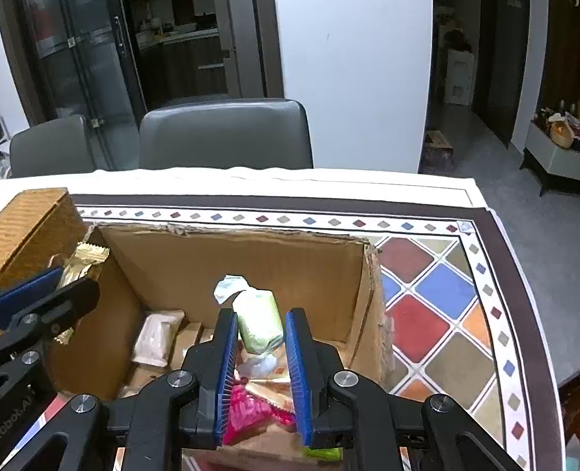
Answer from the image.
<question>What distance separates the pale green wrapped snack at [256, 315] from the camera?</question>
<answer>12.2 centimeters.</answer>
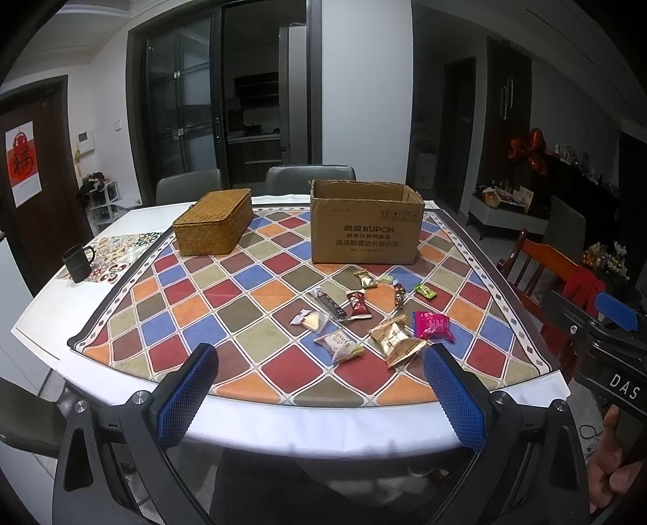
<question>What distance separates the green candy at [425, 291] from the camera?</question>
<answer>45.5 centimeters.</answer>
